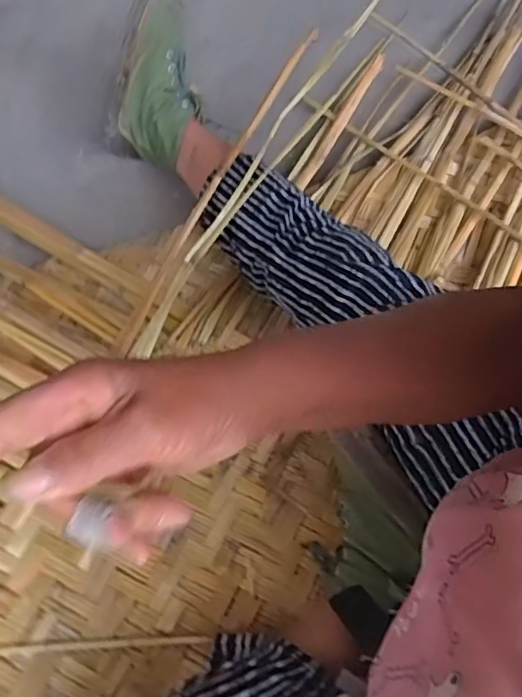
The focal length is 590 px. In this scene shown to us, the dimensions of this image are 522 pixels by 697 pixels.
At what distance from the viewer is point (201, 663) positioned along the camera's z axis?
0.563m

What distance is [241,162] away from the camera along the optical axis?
29.02 inches

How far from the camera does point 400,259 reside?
0.748m

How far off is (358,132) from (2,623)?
2.432ft

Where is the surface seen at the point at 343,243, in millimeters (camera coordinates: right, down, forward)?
(89, -110, 614)

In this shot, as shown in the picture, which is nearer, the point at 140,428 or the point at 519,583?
the point at 140,428

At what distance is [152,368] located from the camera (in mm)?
278

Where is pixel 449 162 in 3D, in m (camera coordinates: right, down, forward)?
(0.274, -0.268, 0.832)

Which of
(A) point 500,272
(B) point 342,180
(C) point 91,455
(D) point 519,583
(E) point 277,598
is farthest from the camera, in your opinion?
(B) point 342,180

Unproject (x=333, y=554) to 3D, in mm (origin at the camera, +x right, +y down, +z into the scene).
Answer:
(75, 207, 595)

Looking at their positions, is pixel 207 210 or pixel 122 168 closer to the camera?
pixel 207 210

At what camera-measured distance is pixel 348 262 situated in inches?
23.52

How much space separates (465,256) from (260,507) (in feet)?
1.332

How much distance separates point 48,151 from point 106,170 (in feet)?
0.321

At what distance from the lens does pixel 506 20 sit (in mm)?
964

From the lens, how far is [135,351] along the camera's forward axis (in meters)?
0.700

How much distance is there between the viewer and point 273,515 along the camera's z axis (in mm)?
618

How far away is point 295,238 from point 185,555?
350 millimetres

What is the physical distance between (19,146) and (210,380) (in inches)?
30.38

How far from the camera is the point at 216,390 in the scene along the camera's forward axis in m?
0.281

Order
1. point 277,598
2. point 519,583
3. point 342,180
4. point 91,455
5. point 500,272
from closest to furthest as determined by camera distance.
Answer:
point 91,455
point 519,583
point 277,598
point 500,272
point 342,180

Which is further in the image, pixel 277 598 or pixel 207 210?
pixel 207 210

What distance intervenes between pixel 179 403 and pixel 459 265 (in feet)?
1.877
